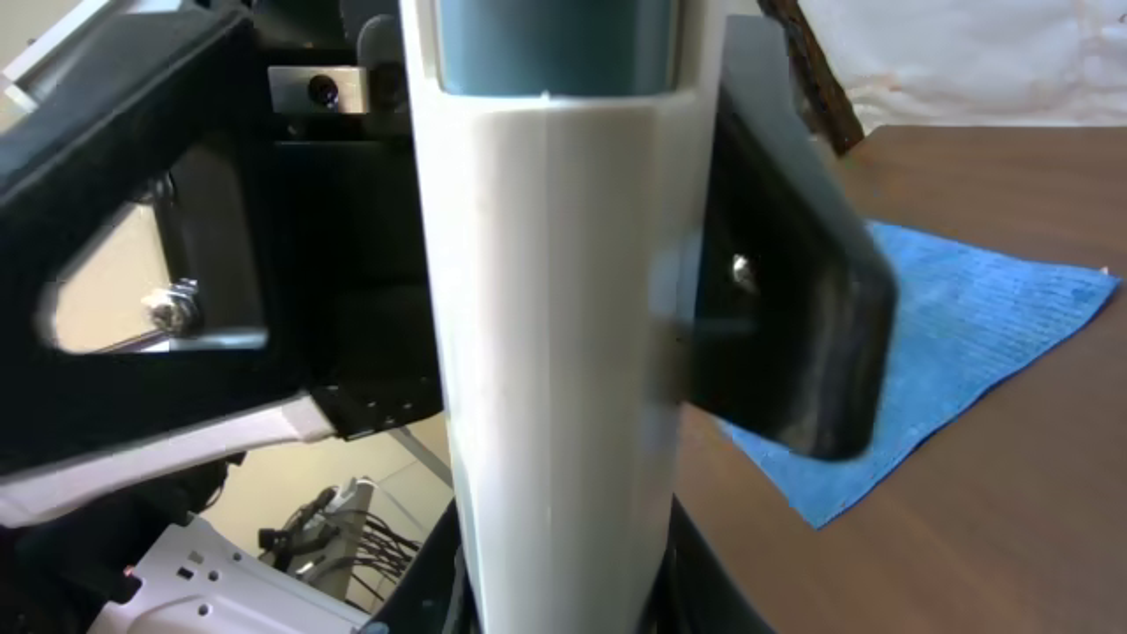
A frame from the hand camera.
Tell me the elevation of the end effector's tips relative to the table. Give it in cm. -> around 36.4 centimeters
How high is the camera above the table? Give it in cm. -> around 42.0 centimeters
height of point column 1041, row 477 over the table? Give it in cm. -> around 0.0 centimeters
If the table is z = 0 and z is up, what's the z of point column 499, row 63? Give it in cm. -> around 42.1 centimeters
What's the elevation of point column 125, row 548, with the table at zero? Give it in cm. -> around 38.1 centimeters
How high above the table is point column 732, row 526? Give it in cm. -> around 0.0 centimeters
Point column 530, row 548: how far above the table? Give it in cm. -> around 38.3 centimeters
